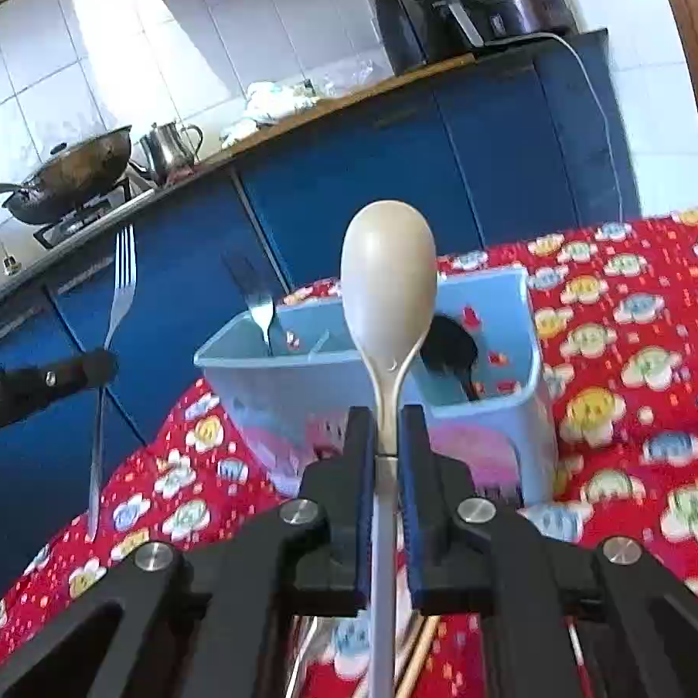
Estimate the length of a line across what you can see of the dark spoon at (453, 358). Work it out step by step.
Actual size: about 2.7 cm
Endpoints: (441, 375), (472, 335)
Size in pixels = sqrt((472 - 441)^2 + (375 - 335)^2) = 51 px
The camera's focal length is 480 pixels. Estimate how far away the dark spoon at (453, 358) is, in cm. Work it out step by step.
Distance = focal length * actual size / size in pixels = 480 * 2.7 / 51 = 25.4 cm
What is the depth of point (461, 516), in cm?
7.7
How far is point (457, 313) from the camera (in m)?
0.250
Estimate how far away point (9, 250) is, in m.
0.954
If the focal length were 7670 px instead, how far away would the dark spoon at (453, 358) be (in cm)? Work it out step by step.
Distance = focal length * actual size / size in pixels = 7670 * 2.7 / 51 = 406.1 cm
